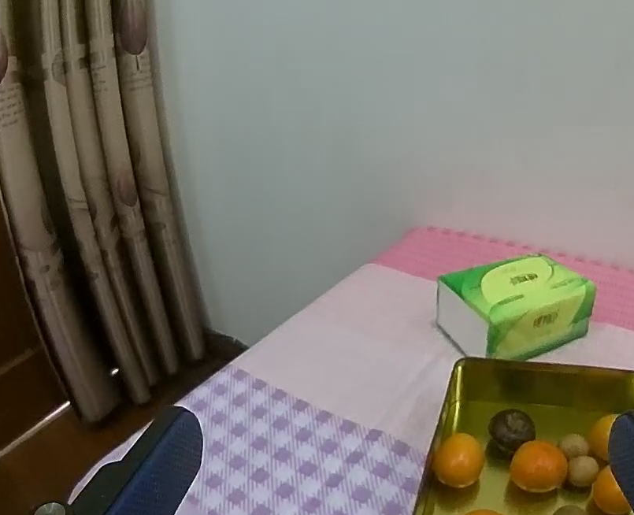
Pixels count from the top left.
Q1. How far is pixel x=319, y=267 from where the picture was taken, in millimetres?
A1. 939mm

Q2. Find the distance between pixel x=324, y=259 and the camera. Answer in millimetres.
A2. 922mm

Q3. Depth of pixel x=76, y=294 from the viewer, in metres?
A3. 1.030m

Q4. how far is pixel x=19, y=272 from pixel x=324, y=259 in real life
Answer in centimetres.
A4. 67.5cm

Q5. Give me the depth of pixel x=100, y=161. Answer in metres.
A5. 1.006m

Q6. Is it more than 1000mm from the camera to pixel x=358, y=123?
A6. no

